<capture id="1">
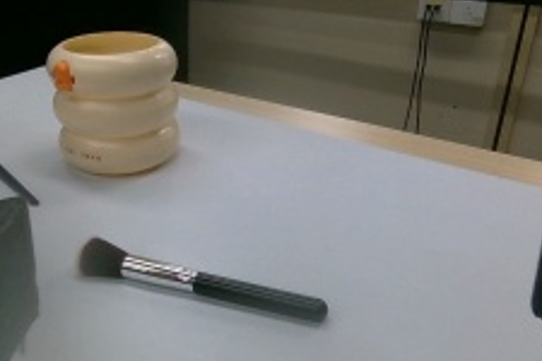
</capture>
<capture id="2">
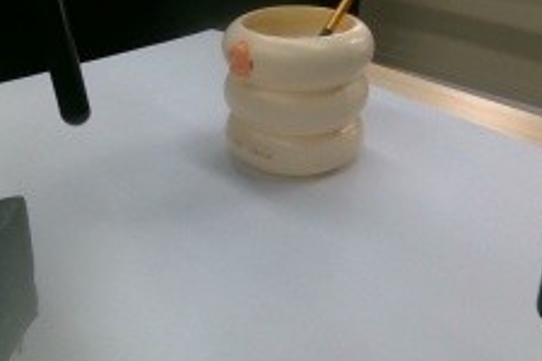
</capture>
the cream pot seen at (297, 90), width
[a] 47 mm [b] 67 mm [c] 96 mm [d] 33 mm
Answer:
[c] 96 mm
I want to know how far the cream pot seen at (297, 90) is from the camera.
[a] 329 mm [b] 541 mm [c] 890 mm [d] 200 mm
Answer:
[a] 329 mm
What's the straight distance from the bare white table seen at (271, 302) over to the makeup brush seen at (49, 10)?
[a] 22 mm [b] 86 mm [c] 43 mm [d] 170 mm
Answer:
[d] 170 mm
